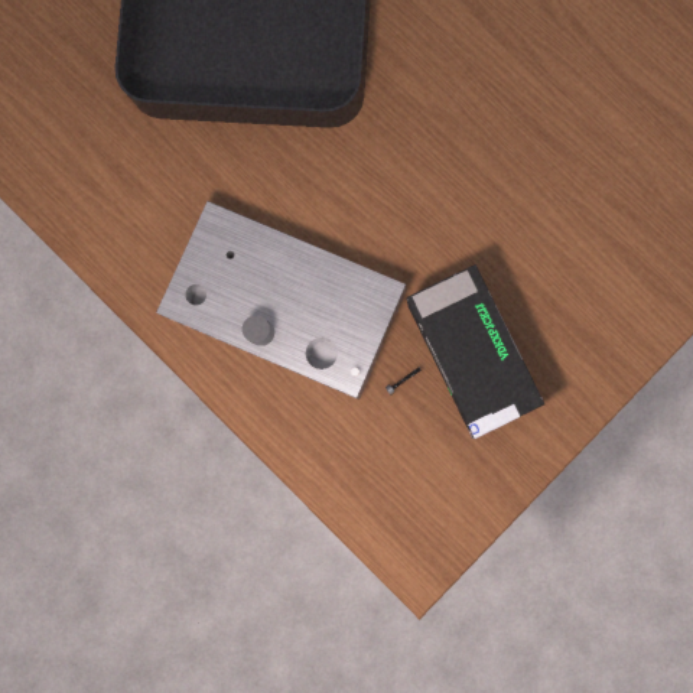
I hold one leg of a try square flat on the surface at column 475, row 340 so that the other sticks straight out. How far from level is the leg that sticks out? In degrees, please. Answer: 90
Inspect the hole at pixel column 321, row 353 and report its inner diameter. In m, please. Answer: 0.028
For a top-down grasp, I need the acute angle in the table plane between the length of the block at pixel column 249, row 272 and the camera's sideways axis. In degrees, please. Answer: 24
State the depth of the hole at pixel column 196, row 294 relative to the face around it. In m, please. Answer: 0.028
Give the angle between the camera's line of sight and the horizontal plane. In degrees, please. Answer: 82
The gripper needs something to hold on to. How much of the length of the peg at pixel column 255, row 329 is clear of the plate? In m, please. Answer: 0.027
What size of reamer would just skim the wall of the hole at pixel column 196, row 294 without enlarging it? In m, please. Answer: 0.019
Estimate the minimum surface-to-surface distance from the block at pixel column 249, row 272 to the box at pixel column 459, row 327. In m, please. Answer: 0.007
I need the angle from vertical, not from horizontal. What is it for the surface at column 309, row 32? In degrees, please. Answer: 90
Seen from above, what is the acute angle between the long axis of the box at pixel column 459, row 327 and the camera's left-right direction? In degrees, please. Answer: 65
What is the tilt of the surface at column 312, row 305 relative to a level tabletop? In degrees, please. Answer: 0
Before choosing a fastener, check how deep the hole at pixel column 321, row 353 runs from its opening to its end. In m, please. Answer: 0.030
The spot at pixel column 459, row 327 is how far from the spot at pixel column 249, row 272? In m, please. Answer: 0.192
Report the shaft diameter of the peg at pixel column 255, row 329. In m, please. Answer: 0.023
